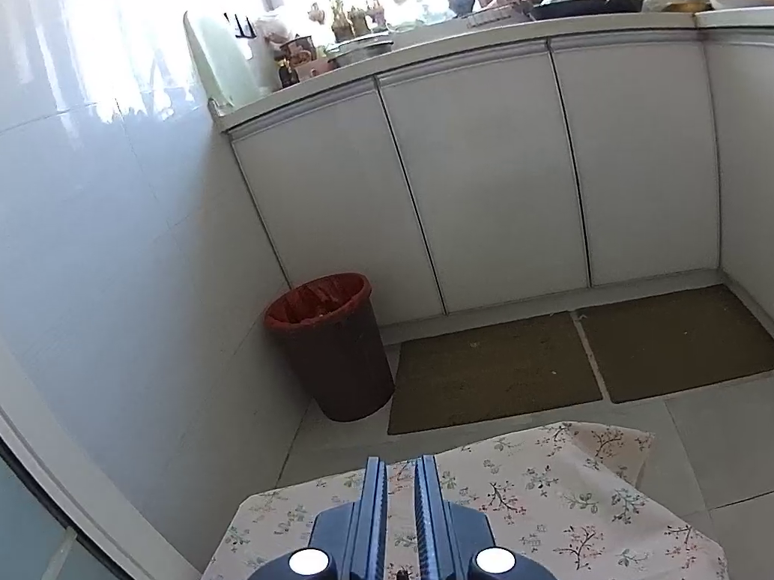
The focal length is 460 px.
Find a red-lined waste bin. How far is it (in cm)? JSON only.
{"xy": [324, 326], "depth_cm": 97.3}
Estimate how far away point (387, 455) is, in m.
1.011
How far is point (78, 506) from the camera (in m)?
0.398
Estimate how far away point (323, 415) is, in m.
1.197
